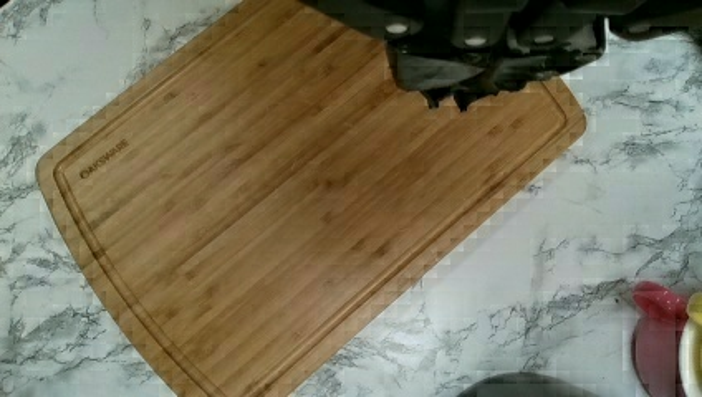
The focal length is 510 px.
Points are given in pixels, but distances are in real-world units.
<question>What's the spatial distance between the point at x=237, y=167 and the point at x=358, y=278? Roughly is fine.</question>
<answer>About 14 cm.</answer>
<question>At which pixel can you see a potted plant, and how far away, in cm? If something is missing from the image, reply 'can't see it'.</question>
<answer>can't see it</answer>
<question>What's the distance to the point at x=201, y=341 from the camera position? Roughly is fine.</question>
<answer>About 42 cm.</answer>
